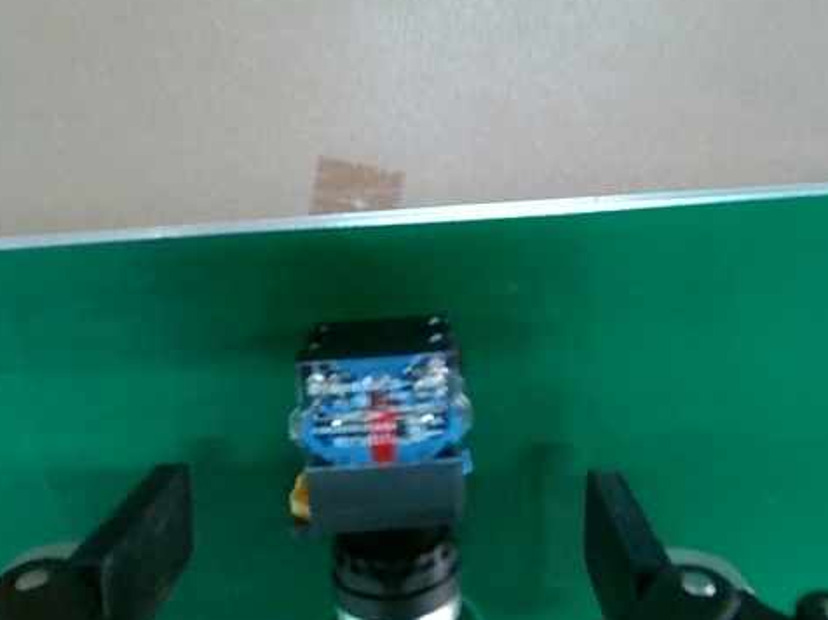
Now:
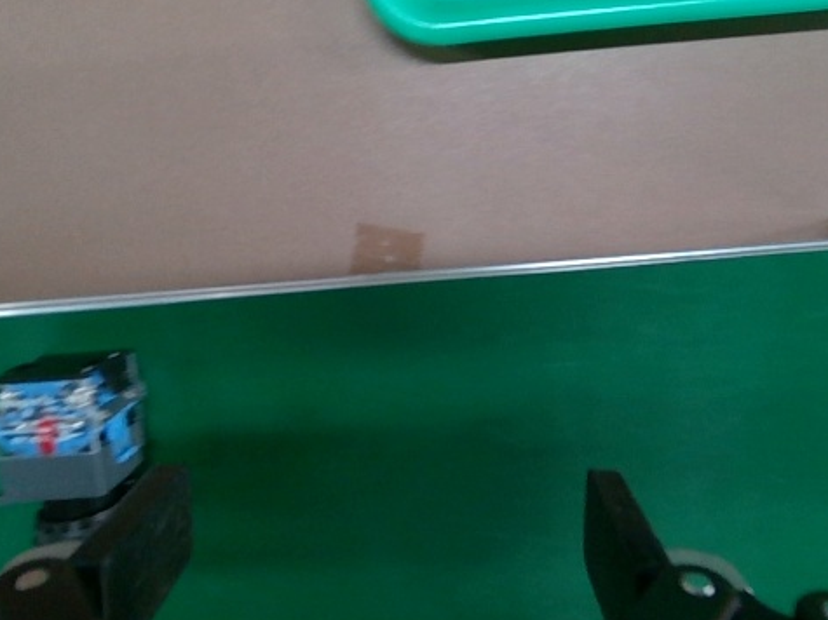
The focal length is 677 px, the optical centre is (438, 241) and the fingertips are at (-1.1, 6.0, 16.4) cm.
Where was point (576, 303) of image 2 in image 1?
[594, 256]
